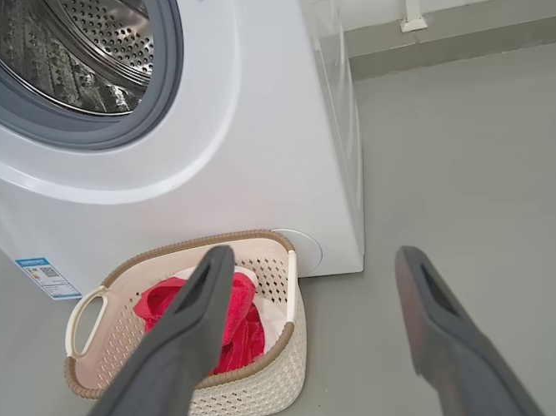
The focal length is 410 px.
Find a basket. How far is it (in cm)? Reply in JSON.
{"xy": [240, 394], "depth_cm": 44.9}
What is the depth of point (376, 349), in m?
0.553
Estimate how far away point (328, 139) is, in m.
0.480
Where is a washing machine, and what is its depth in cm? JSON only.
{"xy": [3, 68], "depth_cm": 56.1}
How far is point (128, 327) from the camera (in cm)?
58.8
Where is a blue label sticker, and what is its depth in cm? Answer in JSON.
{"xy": [37, 268], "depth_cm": 71.3}
